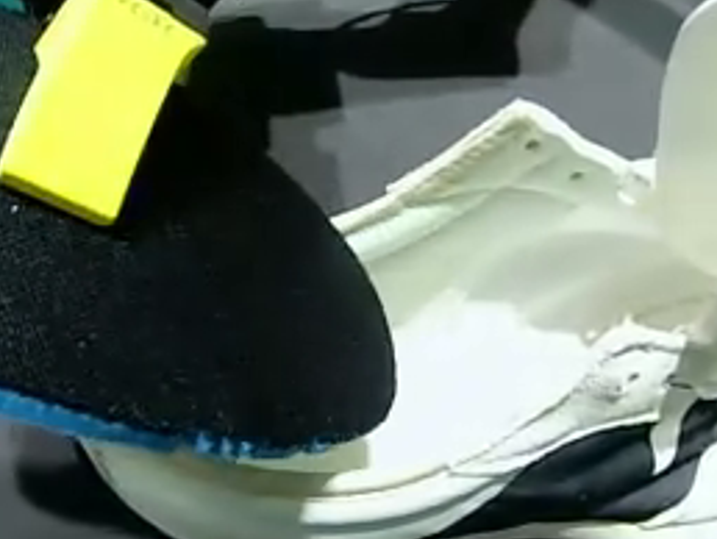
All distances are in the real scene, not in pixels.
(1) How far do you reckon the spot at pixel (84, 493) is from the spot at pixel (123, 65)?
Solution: Around 17.8 cm.
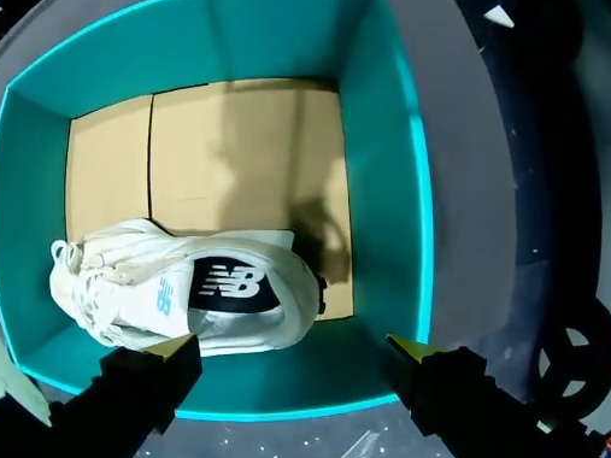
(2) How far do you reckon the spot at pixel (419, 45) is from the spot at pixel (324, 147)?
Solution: Around 23.7 cm.
